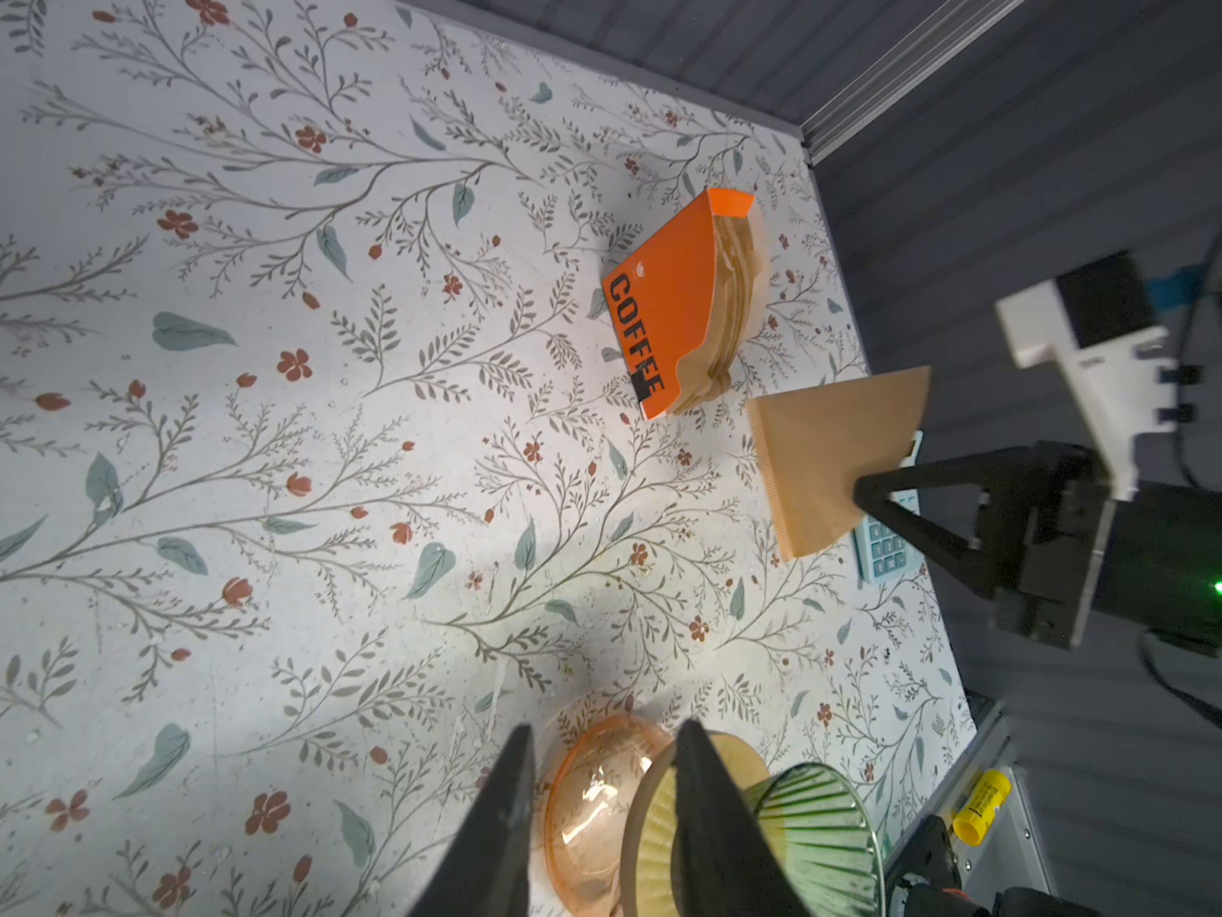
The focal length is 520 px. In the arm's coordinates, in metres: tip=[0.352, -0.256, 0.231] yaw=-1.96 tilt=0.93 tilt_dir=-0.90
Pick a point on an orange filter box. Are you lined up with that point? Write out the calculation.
Orange filter box: at (662, 284)
Where the gripper would land if lowered straight down: (367, 681)
Error right in the picture ≈ 0.149 m
Error up in the picture ≈ 0.238 m
Picture right, in the arm's axes = (cos(yaw), sin(yaw)) = (cos(-1.96), sin(-1.96)) = (-0.379, -0.925)
Picture up, in the arm's axes = (-sin(yaw), cos(yaw)) = (0.925, -0.379)
Move = error right × picture right + error up × picture up = 0.149 × (-0.379, -0.925) + 0.238 × (0.925, -0.379) = (0.164, -0.228) m
Goal = tip + move = (0.352, -0.256) + (0.164, -0.228) = (0.516, -0.484) m
Length of the move = √(0.164² + (-0.228)²) = 0.281 m
Lined up (within 0.02 m)? 0.281 ≥ 0.02, so no
